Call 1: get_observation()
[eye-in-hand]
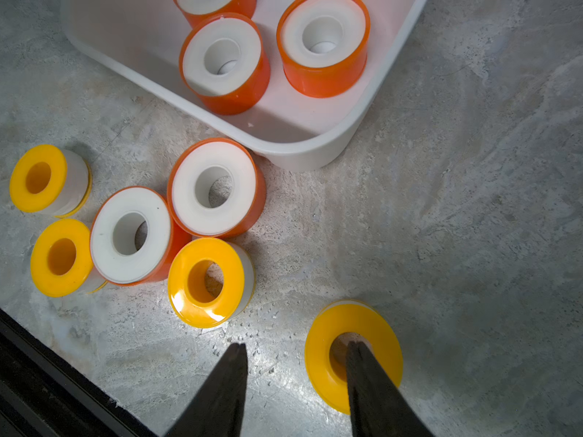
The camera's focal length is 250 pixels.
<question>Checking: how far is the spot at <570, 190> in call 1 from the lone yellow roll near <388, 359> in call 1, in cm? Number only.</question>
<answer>16.2</answer>
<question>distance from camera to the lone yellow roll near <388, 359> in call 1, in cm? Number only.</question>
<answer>14.3</answer>
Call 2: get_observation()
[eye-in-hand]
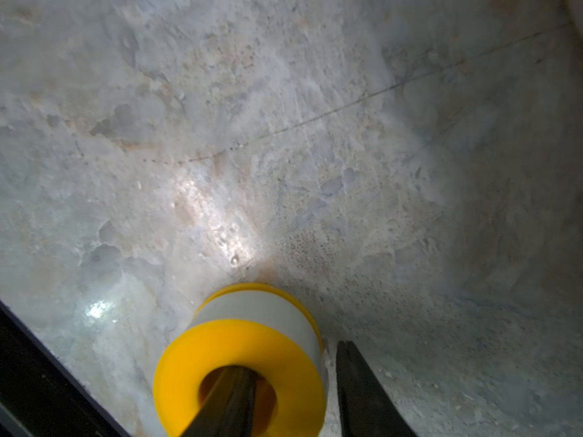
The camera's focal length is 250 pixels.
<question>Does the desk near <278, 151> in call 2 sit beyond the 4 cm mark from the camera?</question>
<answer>yes</answer>
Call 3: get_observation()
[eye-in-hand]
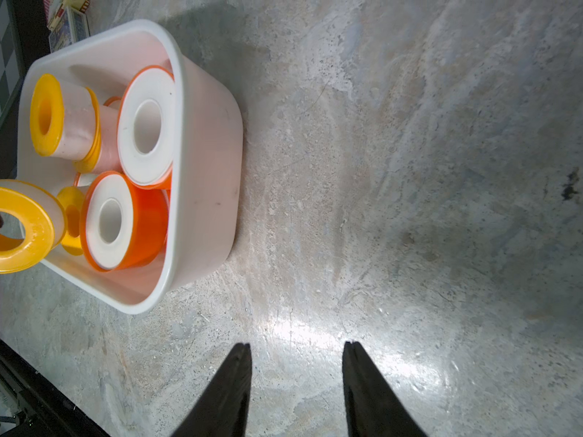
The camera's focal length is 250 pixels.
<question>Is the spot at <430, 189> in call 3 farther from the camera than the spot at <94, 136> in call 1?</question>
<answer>no</answer>
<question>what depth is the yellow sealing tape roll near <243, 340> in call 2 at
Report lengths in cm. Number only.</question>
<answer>7.5</answer>
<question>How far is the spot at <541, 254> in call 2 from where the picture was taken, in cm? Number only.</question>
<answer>9.1</answer>
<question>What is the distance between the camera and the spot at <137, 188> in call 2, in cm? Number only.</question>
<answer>9.5</answer>
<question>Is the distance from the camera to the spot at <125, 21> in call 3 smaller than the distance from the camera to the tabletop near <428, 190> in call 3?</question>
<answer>no</answer>
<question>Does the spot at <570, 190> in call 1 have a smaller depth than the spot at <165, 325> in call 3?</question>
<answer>yes</answer>
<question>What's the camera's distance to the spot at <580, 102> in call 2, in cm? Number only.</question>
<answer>8.1</answer>
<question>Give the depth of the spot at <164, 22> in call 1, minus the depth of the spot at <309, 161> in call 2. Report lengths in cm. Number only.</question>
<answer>14.9</answer>
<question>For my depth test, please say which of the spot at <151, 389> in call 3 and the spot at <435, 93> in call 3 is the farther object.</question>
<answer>spot at <151, 389> in call 3</answer>
